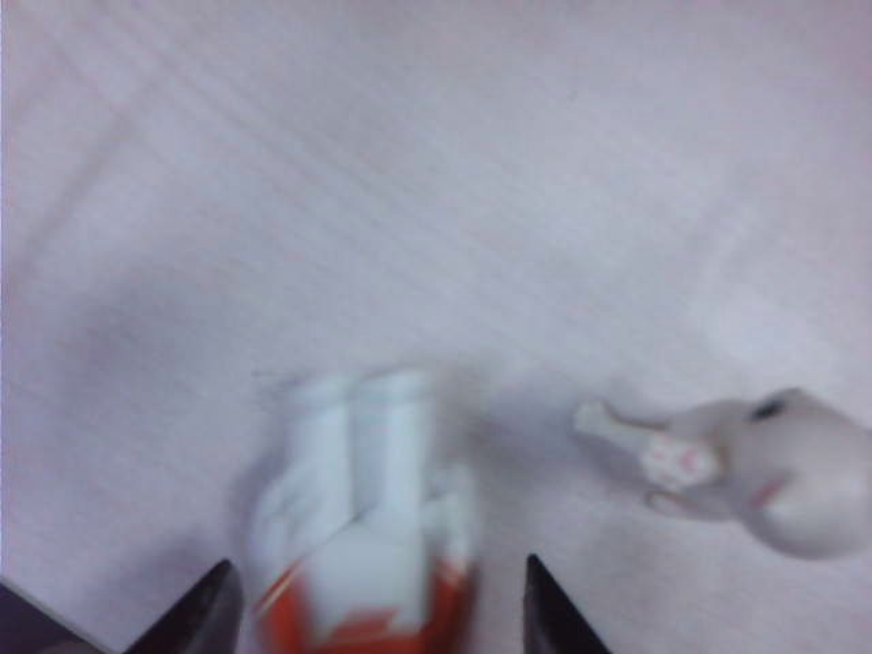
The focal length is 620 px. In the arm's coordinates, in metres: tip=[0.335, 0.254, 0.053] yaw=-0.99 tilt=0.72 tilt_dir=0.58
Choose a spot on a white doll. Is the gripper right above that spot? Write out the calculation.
White doll: pixel (780, 463)
Where the gripper would land: (393, 549)
Offset right in the picture ≈ 0.045 m
Offset up in the picture ≈ 0.018 m
Picture right, in the arm's axes = (cos(yaw), sin(yaw)) = (cos(-0.99), sin(-0.99)) = (0.549, -0.836)
Picture up, in the arm's axes = (-sin(yaw), cos(yaw)) = (0.836, 0.549)
Move = offset right × picture right + offset up × picture up = 0.045 × (0.549, -0.836) + 0.018 × (0.836, 0.549) = (0.040, -0.028) m
Target = tip + move = (0.335, 0.254) + (0.040, -0.028) = (0.375, 0.226) m
Length of the move = √(0.040² + (-0.028)²) = 0.049 m
Lined up (within 0.02 m)? 0.049 ≥ 0.02, so no
